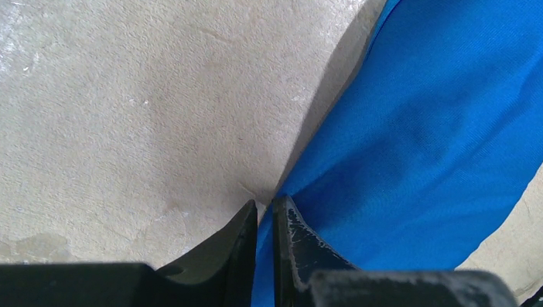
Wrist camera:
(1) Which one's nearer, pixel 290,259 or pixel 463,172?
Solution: pixel 290,259
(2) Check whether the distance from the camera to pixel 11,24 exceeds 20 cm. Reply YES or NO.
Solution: NO
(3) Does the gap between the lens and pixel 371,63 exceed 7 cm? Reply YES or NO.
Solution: YES
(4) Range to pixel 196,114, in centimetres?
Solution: 12.5
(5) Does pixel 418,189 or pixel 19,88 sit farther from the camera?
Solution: pixel 418,189
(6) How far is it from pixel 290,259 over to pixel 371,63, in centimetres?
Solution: 8.1
